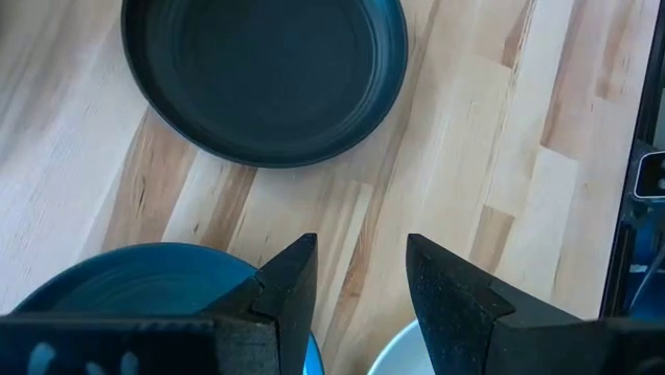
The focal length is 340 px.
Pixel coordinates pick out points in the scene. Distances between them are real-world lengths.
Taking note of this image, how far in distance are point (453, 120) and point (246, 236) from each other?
193mm

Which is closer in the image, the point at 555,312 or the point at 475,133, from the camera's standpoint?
the point at 555,312

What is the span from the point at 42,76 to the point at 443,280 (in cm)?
28.8

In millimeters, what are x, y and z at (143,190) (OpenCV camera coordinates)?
(-131, 2, 235)

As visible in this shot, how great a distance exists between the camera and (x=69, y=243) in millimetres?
223

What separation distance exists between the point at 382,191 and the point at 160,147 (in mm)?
166

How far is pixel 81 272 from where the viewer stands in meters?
0.196

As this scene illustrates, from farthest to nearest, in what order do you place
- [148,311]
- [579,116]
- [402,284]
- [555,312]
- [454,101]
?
[579,116] → [454,101] → [402,284] → [148,311] → [555,312]

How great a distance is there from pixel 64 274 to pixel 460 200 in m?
0.276

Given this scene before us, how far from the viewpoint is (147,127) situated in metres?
0.240

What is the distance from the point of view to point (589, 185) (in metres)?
0.305

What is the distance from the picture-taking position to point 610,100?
32.1 centimetres

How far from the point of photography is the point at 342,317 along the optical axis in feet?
0.821

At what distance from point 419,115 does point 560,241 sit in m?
0.168

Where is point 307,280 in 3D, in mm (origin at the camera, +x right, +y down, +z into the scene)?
(-6, 22, 82)

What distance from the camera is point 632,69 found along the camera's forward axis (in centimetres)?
33.1

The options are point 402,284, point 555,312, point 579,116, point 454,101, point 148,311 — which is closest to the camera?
point 555,312

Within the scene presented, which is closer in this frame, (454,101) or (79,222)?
(79,222)

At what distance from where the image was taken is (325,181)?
0.259 metres

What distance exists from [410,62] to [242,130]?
5.97 inches

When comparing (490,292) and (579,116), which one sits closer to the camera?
(490,292)

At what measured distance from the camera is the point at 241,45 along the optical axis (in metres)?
0.252

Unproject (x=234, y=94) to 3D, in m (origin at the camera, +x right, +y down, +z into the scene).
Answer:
(-0.071, -0.067, 0.246)
